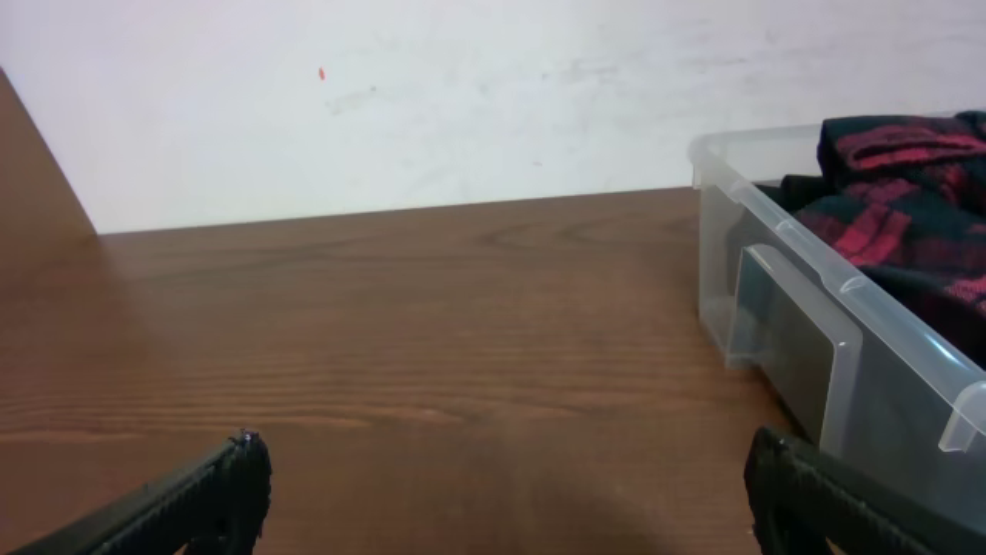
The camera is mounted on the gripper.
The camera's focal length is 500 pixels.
Along the tool's pointing axis, how far past the tip is the container near <882, 387>? Give it in cm. 9.1 cm
how much to nudge the hand left or right for the container near <882, 387>
Give it in cm. 15.7 cm right
What left-right shift would put the TCP in line with the plaid garment near <898, 213>? Give it in cm. 18.8 cm right
what's the forward distance to the plaid garment near <898, 213> from the fingertips along the gripper's axis
Give it in cm. 15.1 cm
